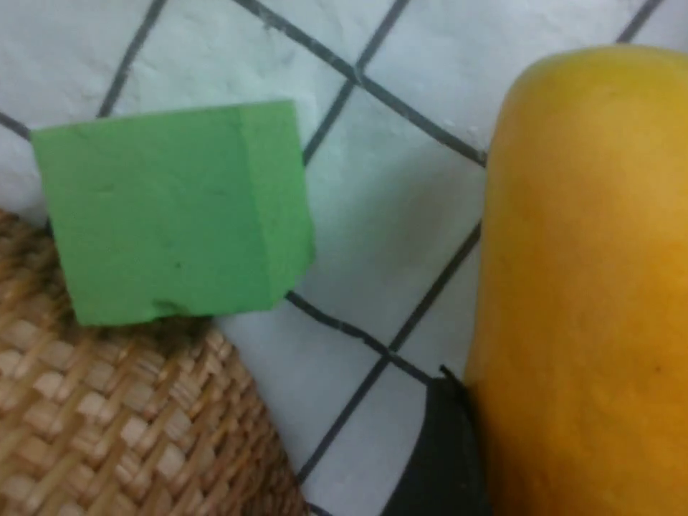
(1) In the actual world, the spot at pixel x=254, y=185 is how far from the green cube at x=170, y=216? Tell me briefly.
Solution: That's roughly 1.4 cm.
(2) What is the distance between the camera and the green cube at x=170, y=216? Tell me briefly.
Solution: The camera is 10.2 cm from the green cube at x=170, y=216.
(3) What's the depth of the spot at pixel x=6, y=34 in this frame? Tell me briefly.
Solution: Roughly 13.5 cm.
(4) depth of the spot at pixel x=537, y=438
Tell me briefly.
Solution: Around 8.3 cm.
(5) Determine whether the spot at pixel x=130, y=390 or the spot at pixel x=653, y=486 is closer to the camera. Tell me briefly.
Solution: The spot at pixel x=653, y=486 is closer.
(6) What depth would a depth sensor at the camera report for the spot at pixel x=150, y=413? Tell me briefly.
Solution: Somewhere near 11.2 cm.
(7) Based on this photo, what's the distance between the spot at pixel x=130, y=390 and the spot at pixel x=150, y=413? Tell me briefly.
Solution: Looks like 0.5 cm.
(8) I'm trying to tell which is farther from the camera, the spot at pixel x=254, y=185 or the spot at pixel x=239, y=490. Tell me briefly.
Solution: My answer is the spot at pixel x=239, y=490.
